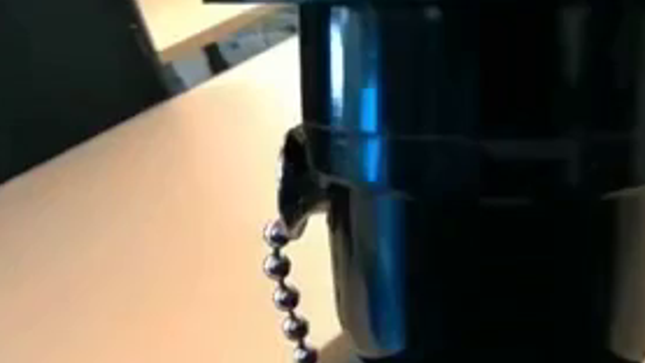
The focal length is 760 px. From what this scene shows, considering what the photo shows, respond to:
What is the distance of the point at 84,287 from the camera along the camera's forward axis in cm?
76.1

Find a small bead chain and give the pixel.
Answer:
[289, 294]

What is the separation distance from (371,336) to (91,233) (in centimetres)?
83.9

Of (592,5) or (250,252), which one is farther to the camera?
(250,252)

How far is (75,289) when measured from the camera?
761 millimetres

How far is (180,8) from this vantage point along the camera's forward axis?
168.7 centimetres

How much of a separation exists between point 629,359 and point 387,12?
0.139 feet

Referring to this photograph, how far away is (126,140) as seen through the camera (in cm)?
115.4

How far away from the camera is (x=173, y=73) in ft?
4.307

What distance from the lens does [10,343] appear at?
707 millimetres

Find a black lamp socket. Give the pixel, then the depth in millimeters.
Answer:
[490,140], 65 millimeters

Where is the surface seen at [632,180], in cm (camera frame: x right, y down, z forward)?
(2.8, 0.0, 6.6)

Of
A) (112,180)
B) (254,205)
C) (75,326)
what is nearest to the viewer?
(75,326)

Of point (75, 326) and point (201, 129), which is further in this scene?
point (201, 129)

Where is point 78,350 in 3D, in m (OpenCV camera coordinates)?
(-0.204, 0.143, 0.657)

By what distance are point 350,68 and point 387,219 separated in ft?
0.049

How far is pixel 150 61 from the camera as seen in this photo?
1.253 meters

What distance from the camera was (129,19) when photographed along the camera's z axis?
1.219 meters

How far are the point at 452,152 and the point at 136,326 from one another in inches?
24.88
